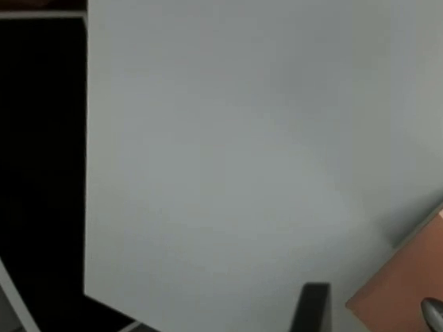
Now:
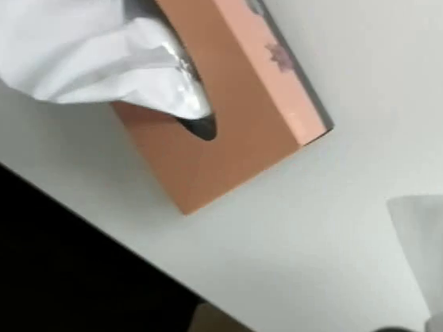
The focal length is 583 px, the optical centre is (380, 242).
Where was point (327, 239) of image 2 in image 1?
out of view
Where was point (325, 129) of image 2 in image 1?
out of view
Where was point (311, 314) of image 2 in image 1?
out of view
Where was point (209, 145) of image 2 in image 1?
out of view
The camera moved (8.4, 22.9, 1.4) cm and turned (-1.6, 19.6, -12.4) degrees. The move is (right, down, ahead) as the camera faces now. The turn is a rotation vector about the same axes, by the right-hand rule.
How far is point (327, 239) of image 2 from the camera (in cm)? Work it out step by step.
In image 1: out of view, so can't triangulate
Depth by eye ≈ 59.0 cm
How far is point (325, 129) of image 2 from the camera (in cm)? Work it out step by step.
In image 1: out of view, so can't triangulate
Depth by eye ≈ 51.3 cm
